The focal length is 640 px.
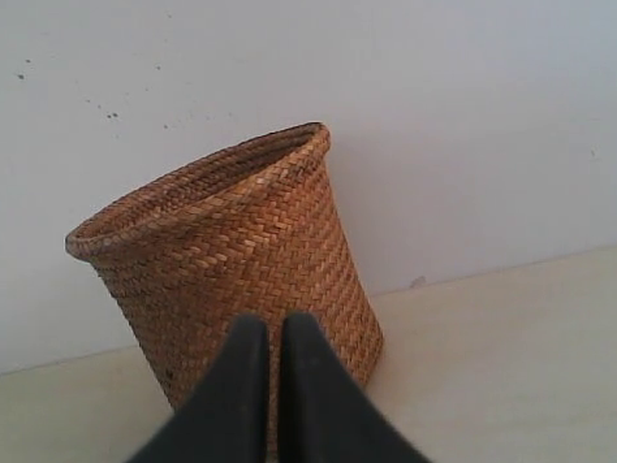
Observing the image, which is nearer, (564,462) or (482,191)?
(564,462)

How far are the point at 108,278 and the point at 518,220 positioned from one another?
0.429 m

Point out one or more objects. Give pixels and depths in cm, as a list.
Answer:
- basket (240, 256): 50.6 cm

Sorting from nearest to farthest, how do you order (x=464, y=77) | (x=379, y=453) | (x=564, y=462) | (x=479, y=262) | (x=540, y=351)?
1. (x=379, y=453)
2. (x=564, y=462)
3. (x=540, y=351)
4. (x=464, y=77)
5. (x=479, y=262)

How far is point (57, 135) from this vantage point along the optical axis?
0.814m

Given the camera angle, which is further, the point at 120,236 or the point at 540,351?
the point at 540,351

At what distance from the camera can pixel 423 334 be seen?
67.5cm

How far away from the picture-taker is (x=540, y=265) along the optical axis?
71.6 centimetres

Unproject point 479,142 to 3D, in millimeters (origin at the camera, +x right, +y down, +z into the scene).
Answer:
(178, -93, 674)

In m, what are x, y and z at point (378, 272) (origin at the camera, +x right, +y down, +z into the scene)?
(0.083, 0.049, 0.779)

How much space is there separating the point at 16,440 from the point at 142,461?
86.5cm

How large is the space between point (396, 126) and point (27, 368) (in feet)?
2.405

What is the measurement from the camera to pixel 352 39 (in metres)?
0.659

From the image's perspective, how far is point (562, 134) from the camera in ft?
2.132

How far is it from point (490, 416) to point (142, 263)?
0.299 m

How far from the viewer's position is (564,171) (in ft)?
2.184

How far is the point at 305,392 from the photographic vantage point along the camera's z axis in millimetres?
89

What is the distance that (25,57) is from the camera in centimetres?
77.4
